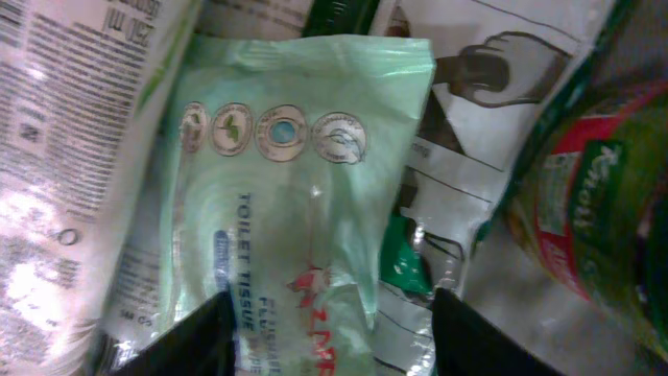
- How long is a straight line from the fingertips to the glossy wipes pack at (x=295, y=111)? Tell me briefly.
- About 0.055 metres from the glossy wipes pack at (x=295, y=111).
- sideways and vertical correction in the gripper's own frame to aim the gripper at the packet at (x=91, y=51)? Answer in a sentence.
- It's 0.057 metres to the left and 0.066 metres up in the gripper's frame.
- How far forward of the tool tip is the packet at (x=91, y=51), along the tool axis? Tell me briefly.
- Roughly 0.014 metres ahead of the tips.
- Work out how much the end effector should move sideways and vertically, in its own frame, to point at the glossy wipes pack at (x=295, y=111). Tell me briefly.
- You'd move 0.009 metres to the left and 0.052 metres up.
